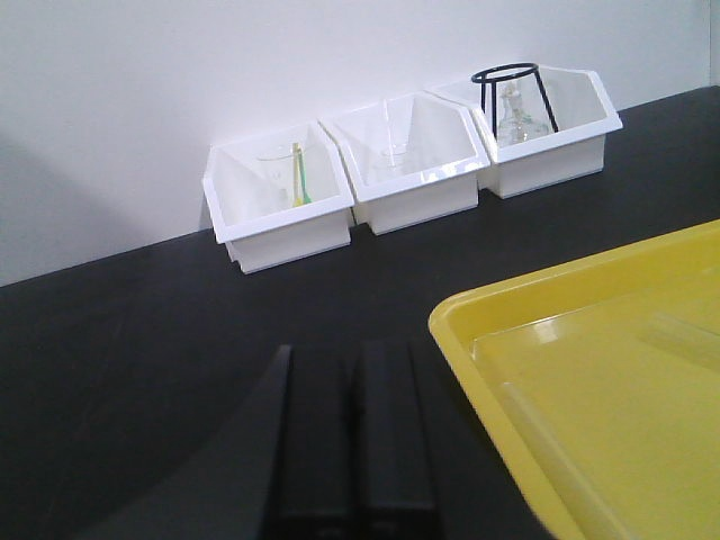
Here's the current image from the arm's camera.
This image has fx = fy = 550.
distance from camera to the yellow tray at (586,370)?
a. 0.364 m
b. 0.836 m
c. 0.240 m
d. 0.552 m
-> a
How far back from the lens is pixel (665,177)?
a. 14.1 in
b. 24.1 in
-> b
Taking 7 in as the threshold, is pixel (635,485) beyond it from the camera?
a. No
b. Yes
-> b
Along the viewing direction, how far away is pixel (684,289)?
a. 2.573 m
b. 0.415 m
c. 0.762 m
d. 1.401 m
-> b
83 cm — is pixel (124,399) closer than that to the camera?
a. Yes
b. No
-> a
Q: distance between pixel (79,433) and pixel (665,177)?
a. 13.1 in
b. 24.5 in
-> b
